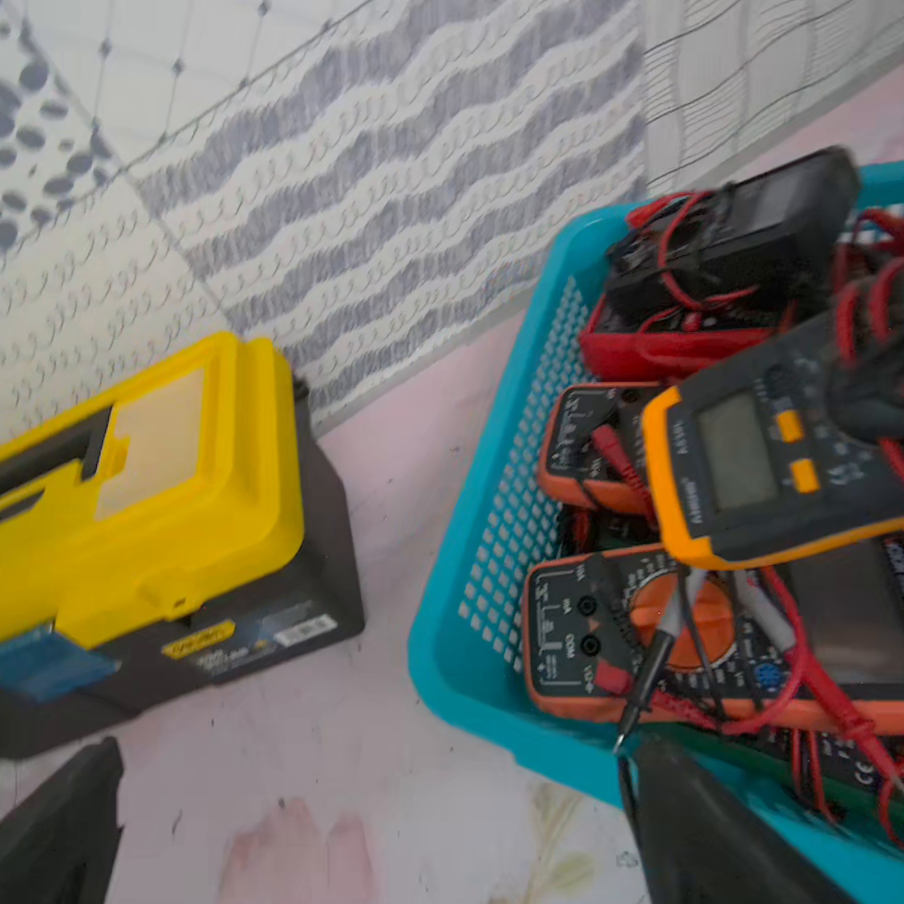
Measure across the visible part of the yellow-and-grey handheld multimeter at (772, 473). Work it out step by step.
Actual size ≈ 6.7 cm
Edge pixels: (720, 362), (810, 554)
Size in pixels = √((810 − 720)² + (554 − 362)²) = 212 px
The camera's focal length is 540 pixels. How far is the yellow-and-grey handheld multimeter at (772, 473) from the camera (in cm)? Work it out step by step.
Distance = focal length × actual size / size in pixels = 540 × 6.7 / 212 = 17.1 cm
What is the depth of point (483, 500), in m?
0.30
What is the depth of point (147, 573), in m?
0.29
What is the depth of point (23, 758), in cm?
44.9
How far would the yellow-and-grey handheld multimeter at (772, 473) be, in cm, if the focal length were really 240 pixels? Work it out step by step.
Distance = focal length × actual size / size in pixels = 240 × 6.7 / 212 = 7.6 cm
